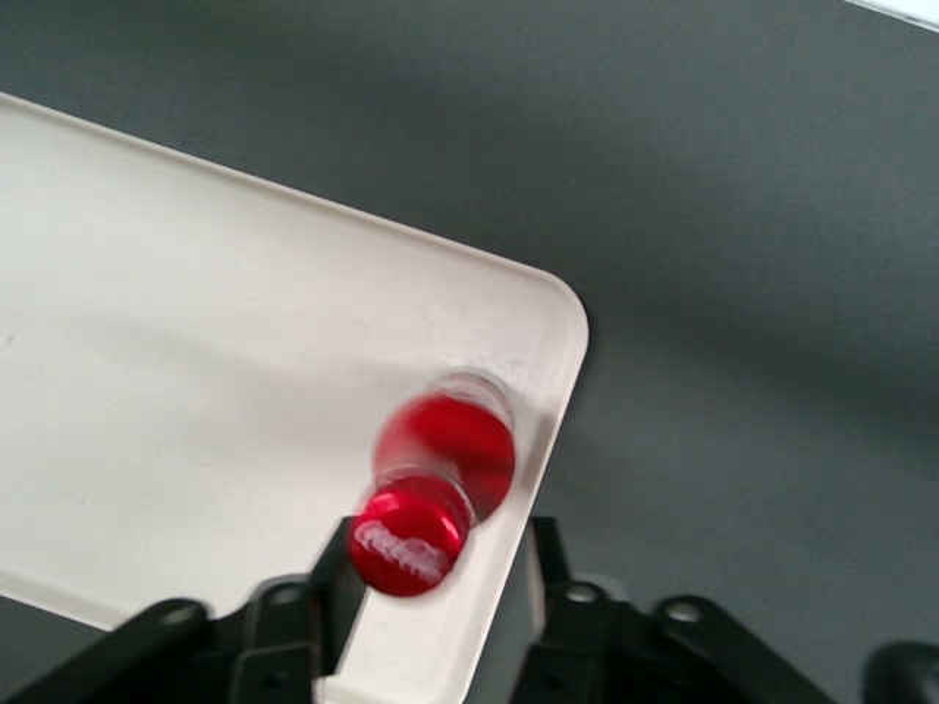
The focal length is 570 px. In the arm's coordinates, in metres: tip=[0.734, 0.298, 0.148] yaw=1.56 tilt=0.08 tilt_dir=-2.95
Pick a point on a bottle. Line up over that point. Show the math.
Bottle: pixel (440, 478)
Going straight down, the gripper lands at: (440, 546)
Offset right in the picture ~ 0.003 m
Offset up in the picture ~ 0.025 m
Picture right, in the arm's axes = (cos(yaw), sin(yaw)) = (cos(1.56), sin(1.56)) = (0.011, 1.000)
Picture up, in the arm's axes = (-sin(yaw), cos(yaw)) = (-1.000, 0.011)
Move = offset right * picture right + offset up * picture up = 0.003 * (0.011, 1.000) + 0.025 * (-1.000, 0.011) = (-0.025, 0.003) m
New position = tip + move = (0.734, 0.298) + (-0.025, 0.003) = (0.709, 0.301) m
Length of the move = sqrt((-0.025)**2 + 0.003**2) = 0.025 m
Lined up before the move (within 0.02 m)? 0.025 >= 0.02, so no
